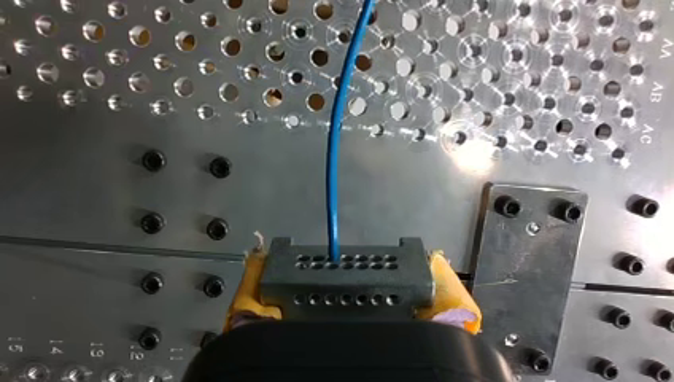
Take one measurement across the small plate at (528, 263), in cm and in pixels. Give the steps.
True size ≈ 5.2 cm
Edges: (470, 266), (569, 286)
Apparent size = √((569 − 470)² + (286 − 266)²) = 101 px
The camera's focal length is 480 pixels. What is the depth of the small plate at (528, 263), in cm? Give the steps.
Depth = focal length × true size ÷ apparent size = 480 × 5.2 ÷ 101 = 24.7 cm
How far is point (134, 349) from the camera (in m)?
0.245
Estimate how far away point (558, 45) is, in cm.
22.4
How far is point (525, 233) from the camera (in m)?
0.238
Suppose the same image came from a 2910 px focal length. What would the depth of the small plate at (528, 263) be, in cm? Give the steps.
Depth = focal length × true size ÷ apparent size = 2910 × 5.2 ÷ 101 = 149.8 cm
